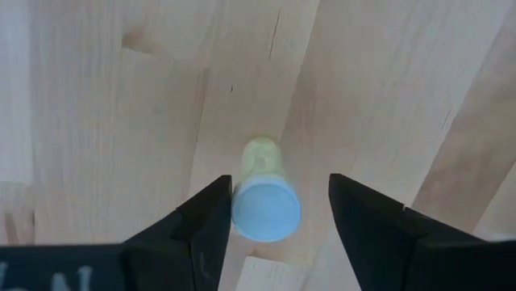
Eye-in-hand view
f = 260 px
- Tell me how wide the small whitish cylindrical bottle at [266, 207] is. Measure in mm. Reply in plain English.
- The span of the small whitish cylindrical bottle at [266, 207] from edge to edge is 22 millimeters.
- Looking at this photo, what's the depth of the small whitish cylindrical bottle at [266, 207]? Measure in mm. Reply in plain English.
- The estimated depth of the small whitish cylindrical bottle at [266, 207] from the camera is 96 millimeters.
